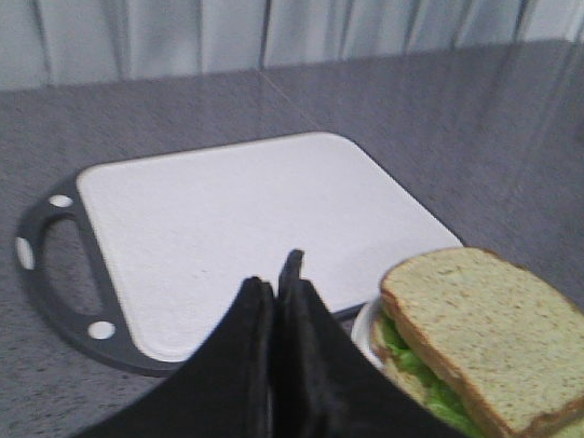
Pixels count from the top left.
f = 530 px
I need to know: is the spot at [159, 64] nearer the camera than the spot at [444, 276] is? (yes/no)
No.
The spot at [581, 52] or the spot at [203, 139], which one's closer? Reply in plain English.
Pretty sure it's the spot at [203, 139].
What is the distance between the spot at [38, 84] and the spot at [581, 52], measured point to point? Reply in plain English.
Around 949 mm, point to point.
